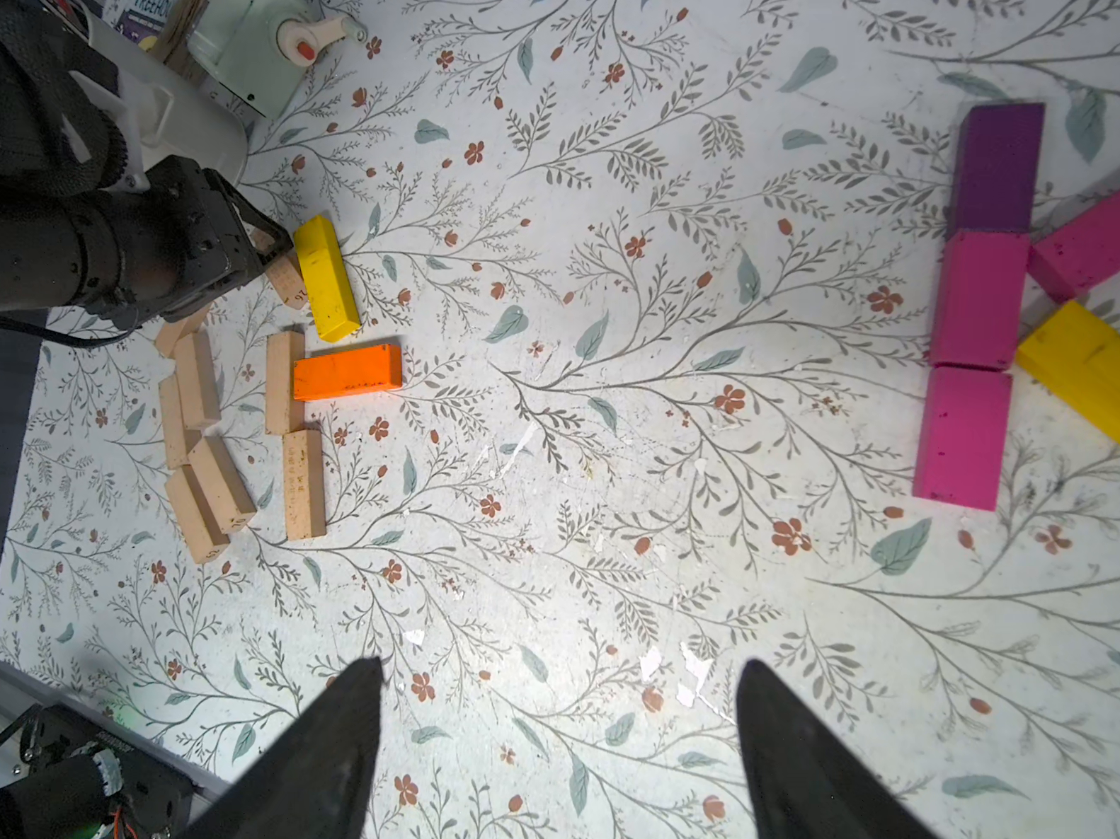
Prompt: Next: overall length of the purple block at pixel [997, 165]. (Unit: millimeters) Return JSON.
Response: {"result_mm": 60}

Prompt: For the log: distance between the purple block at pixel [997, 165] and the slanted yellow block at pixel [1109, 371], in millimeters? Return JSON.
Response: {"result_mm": 101}

